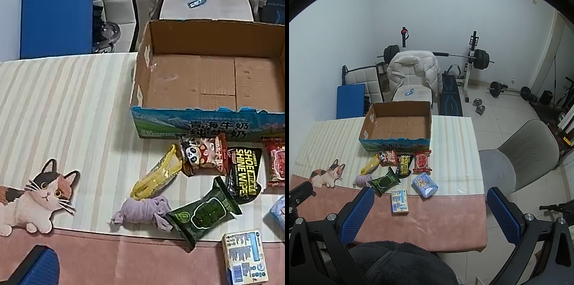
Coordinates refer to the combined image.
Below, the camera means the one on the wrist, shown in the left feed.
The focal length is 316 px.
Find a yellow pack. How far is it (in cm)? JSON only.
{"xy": [157, 172], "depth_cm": 56.2}
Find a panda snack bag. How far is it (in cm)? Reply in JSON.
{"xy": [203, 156], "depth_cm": 57.9}
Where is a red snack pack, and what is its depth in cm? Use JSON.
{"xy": [284, 161], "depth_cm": 58.1}
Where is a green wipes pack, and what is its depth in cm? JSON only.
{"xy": [203, 214], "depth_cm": 51.6}
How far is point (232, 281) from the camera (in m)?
0.47
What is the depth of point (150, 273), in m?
0.52
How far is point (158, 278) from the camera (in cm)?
51.1
